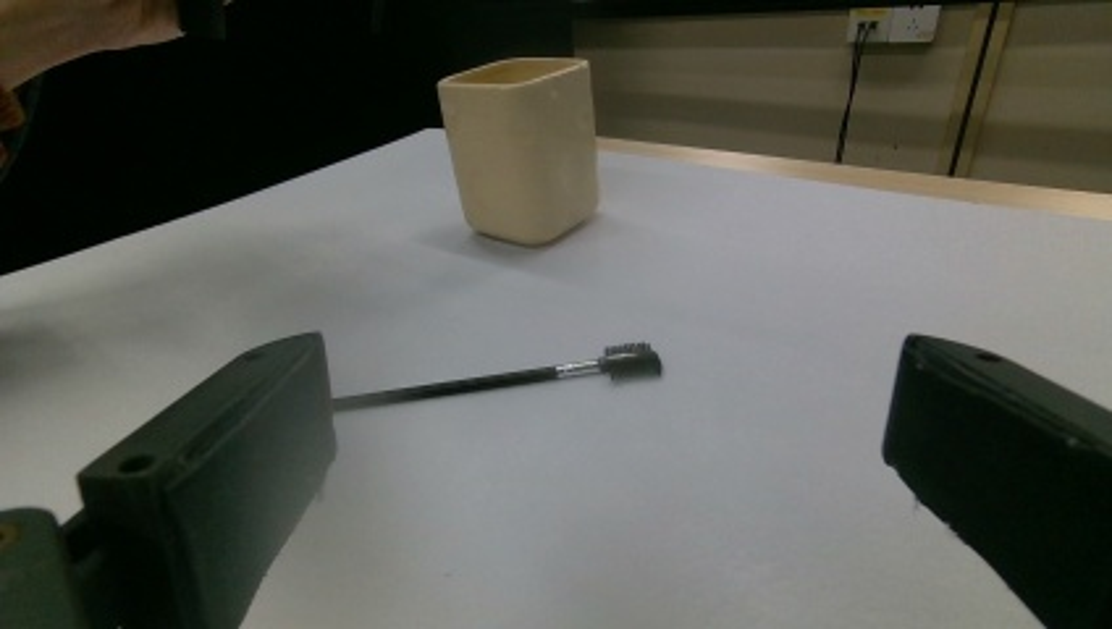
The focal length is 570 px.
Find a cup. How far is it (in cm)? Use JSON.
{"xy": [523, 148], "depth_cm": 35.5}
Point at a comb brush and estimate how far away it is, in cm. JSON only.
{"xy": [525, 381], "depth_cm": 27.6}
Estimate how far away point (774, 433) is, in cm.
22.9
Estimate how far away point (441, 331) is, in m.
0.322
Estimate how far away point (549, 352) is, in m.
0.294
